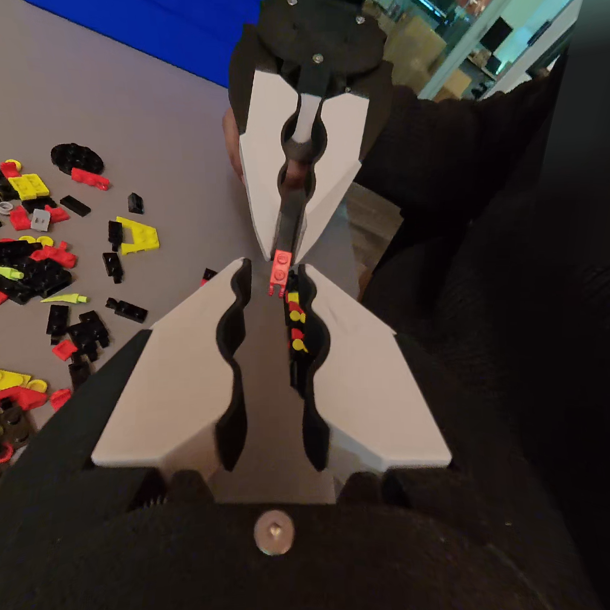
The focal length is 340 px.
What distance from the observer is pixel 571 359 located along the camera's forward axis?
188 millimetres

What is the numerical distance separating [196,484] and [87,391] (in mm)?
36

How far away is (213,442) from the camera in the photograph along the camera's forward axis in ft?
0.221

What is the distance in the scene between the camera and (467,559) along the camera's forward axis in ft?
0.164

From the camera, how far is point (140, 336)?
0.090 m

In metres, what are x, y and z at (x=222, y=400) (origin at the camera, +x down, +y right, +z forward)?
(0.021, -0.018, 0.074)

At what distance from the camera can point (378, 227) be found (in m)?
2.115

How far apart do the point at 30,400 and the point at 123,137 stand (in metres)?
0.227

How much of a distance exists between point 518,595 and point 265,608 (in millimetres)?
33

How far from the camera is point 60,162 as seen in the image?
219 millimetres

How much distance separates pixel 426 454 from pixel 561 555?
22 millimetres

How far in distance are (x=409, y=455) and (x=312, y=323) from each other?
0.048m

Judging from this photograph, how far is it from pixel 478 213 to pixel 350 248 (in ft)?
0.420

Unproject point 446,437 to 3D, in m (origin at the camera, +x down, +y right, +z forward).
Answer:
(0.026, 0.027, 0.070)

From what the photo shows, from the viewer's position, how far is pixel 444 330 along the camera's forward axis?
25.5 centimetres

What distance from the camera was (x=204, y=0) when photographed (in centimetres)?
33.7

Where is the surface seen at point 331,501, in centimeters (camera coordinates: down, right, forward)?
(11.0, 1.4, 19.7)

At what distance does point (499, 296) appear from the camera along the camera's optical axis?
0.237 m
